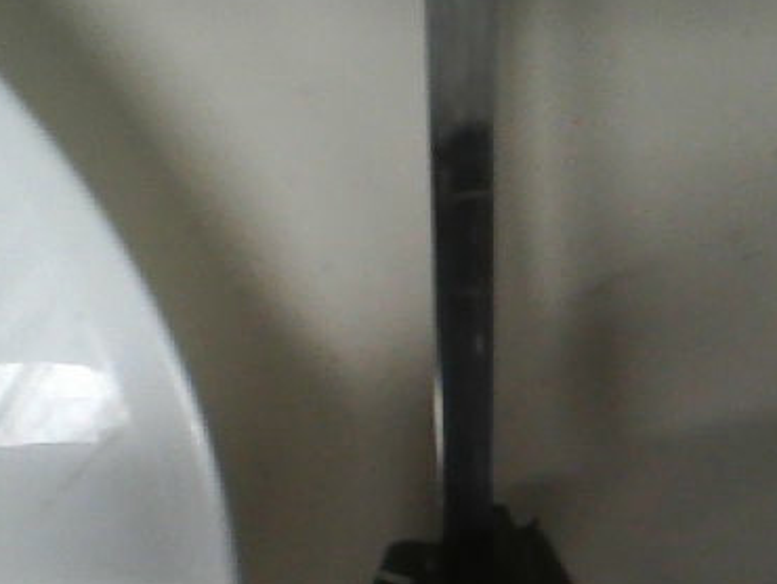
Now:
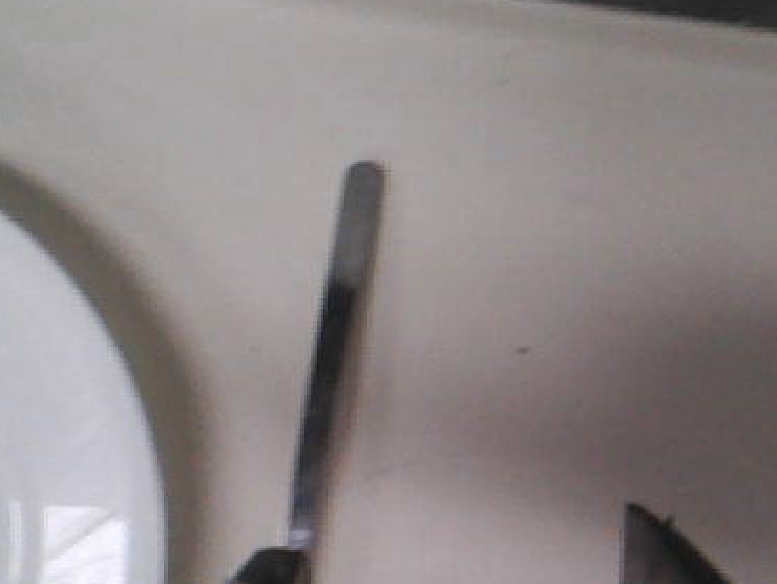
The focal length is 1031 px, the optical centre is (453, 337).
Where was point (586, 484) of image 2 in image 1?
out of view
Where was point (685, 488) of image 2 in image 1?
out of view
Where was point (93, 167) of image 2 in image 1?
out of view
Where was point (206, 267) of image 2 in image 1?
out of view
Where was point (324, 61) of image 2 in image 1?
out of view
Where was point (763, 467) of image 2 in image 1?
out of view
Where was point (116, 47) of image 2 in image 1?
out of view
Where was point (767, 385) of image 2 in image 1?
out of view
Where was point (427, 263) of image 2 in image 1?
out of view
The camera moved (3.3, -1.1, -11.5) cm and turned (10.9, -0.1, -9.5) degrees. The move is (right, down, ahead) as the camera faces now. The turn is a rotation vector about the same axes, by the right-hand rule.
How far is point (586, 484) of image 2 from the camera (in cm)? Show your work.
In image 1: out of view, so can't triangulate
Depth: about 23.3 cm
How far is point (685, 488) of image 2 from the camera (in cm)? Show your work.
In image 1: out of view, so can't triangulate
Depth: about 23.2 cm
